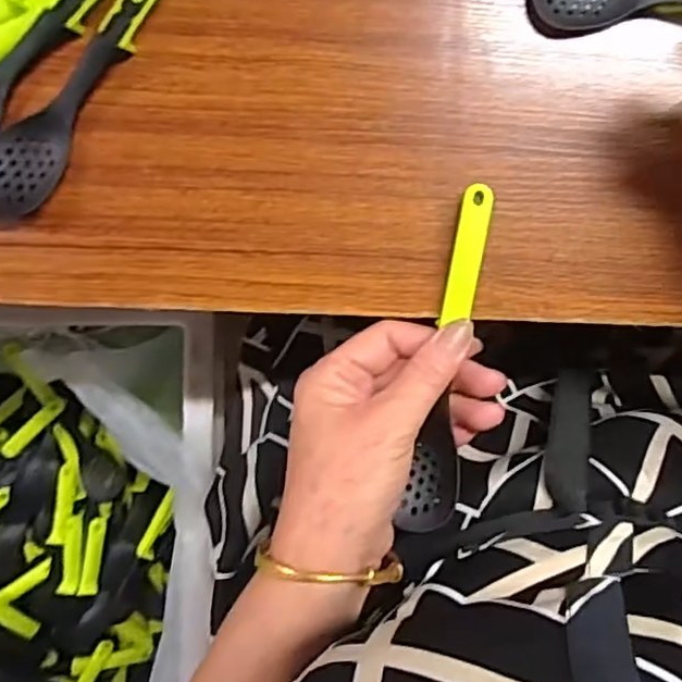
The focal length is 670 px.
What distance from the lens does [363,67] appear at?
335 millimetres

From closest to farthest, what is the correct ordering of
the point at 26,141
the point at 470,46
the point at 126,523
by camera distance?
the point at 470,46
the point at 26,141
the point at 126,523

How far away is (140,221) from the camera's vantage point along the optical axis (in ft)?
1.18

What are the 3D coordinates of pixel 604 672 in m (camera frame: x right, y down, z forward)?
(0.083, 0.100, 0.211)

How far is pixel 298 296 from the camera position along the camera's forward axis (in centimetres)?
35.6

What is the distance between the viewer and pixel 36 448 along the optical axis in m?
0.76

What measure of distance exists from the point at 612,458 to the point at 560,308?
9.7 cm

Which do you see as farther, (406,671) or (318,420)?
(318,420)

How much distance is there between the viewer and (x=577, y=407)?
0.39 meters

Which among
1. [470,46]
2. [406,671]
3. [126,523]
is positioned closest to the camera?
[406,671]

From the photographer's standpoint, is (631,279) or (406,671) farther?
(631,279)

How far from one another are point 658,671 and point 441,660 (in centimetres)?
6.9

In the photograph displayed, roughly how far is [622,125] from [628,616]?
0.23 metres

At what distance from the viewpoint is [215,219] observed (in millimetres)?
355

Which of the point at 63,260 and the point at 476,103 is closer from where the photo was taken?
the point at 476,103

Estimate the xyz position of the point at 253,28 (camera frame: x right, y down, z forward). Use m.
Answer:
(-0.043, -0.163, 0.340)

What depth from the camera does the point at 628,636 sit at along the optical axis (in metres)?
0.22

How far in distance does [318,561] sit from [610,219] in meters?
0.22

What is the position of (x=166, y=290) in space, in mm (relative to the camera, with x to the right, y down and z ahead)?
(-84, -29, 366)

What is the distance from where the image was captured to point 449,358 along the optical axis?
33.0cm

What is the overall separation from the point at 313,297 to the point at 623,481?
7.84 inches

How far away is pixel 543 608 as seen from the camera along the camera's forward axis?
0.24m

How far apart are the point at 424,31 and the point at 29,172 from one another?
210 mm
